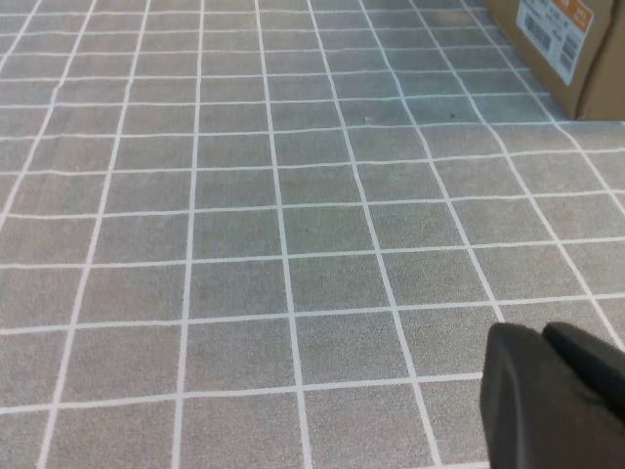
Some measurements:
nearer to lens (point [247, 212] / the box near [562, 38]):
Point [247, 212].
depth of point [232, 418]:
23.3 centimeters.
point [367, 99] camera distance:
41.6 centimeters.
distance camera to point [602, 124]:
40.2 centimeters.
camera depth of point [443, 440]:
23.0 centimeters.
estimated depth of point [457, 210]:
33.1 centimeters.
